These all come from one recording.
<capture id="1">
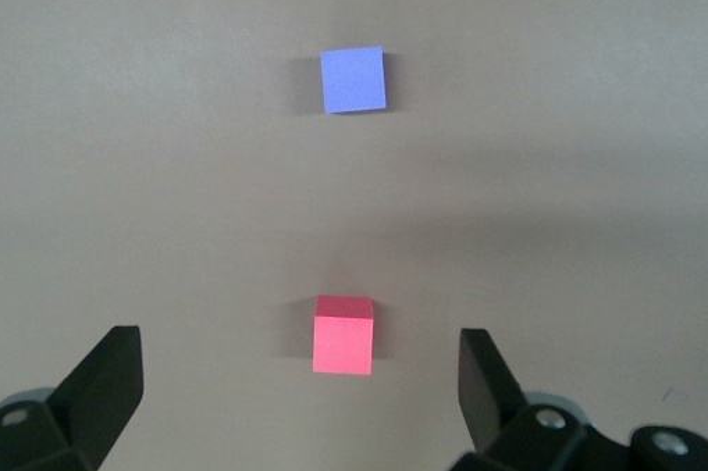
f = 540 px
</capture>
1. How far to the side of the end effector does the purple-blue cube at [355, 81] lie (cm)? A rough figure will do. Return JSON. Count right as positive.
{"right_cm": 3}
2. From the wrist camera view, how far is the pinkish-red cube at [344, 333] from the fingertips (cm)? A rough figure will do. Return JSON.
{"estimate_cm": 41}
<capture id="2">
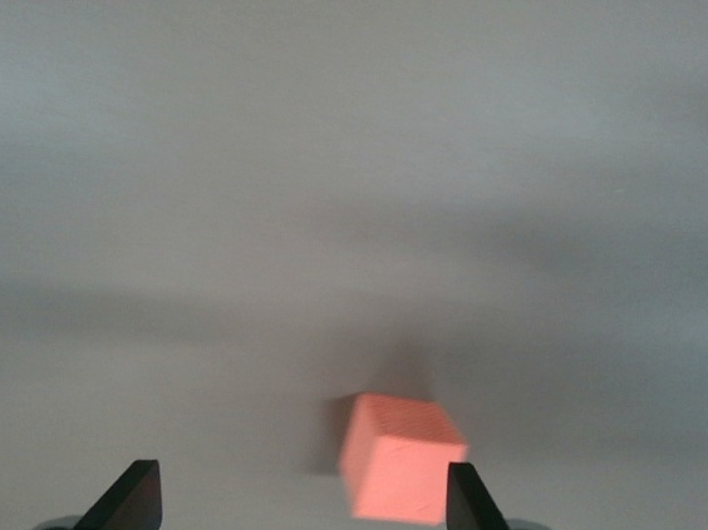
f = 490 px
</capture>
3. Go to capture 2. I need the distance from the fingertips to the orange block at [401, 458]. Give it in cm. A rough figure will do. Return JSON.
{"estimate_cm": 15}
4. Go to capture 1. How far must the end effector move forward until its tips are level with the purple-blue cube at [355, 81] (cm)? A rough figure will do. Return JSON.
{"estimate_cm": 38}
